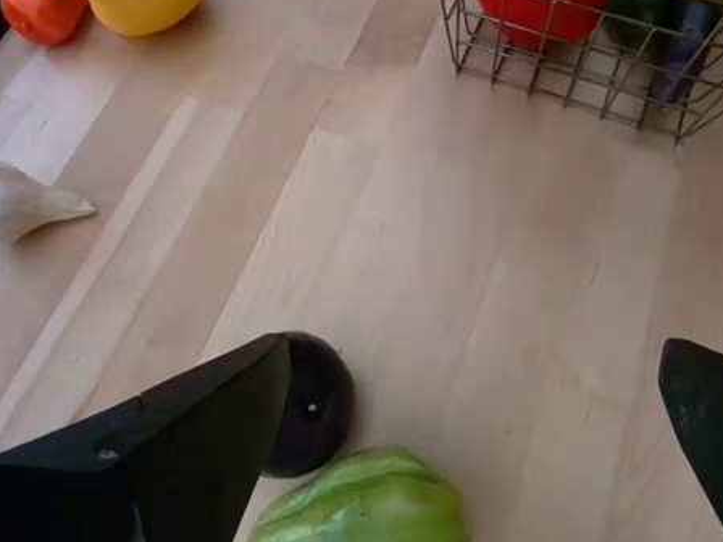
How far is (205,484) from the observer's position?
85 millimetres

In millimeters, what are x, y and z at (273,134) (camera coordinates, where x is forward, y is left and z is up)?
(345, 56, 88)

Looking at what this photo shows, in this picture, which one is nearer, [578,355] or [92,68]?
[578,355]

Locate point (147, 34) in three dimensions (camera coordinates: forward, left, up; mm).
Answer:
(382, 148, 165)

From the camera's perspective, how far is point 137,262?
0.32 metres

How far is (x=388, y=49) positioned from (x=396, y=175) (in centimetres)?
9.8

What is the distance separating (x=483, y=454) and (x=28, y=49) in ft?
1.33

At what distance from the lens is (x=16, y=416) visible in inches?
11.88

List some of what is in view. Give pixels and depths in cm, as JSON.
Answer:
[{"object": "dark fruit", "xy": [312, 404], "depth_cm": 24.0}, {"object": "green pepper", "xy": [360, 504], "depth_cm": 21.9}]

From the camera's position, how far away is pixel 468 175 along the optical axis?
32.2 cm

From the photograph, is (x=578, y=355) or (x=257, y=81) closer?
(x=578, y=355)

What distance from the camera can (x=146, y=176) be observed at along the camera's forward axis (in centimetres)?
34.3

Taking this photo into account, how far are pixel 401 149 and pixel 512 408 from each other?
0.17 metres

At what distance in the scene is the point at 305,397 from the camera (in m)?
0.24

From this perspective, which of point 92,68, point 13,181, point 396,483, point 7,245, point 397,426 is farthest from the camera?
point 92,68

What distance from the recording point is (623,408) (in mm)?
267

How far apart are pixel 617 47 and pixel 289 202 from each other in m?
0.24

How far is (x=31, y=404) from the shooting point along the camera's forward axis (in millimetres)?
303
